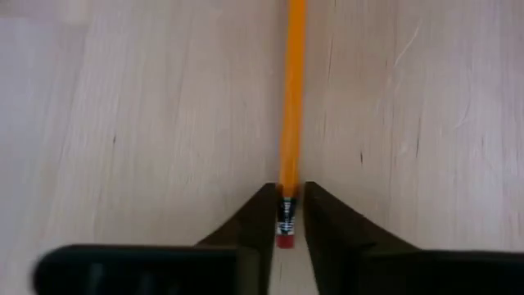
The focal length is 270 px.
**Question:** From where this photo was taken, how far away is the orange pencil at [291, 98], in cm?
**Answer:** 9.0 centimeters.

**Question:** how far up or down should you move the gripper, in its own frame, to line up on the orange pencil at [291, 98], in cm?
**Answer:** Up: 4.1 centimeters.

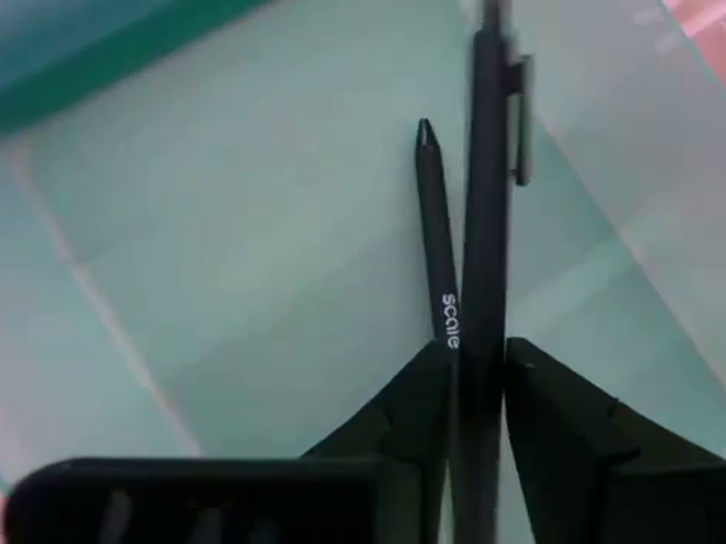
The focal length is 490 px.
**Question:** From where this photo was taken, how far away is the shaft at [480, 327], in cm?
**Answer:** 9.8 centimeters.

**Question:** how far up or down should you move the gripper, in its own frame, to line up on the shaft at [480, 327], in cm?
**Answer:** Up: 1.3 centimeters.

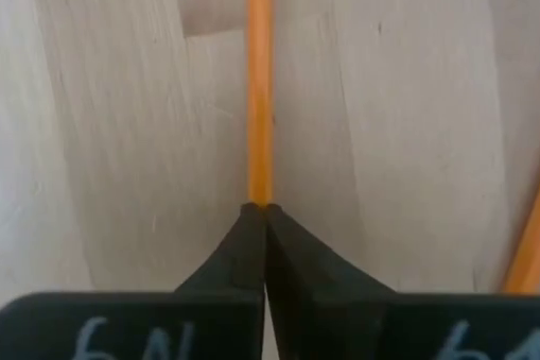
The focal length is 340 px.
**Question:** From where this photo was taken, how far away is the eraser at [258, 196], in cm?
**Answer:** 10.9 centimeters.

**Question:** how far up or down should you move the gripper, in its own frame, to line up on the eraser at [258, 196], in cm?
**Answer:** Up: 0.9 centimeters.

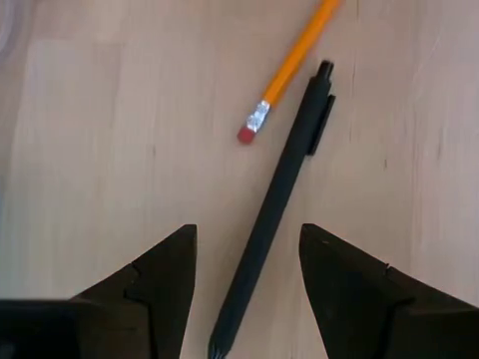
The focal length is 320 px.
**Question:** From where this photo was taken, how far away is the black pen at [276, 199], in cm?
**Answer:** 13.9 centimeters.

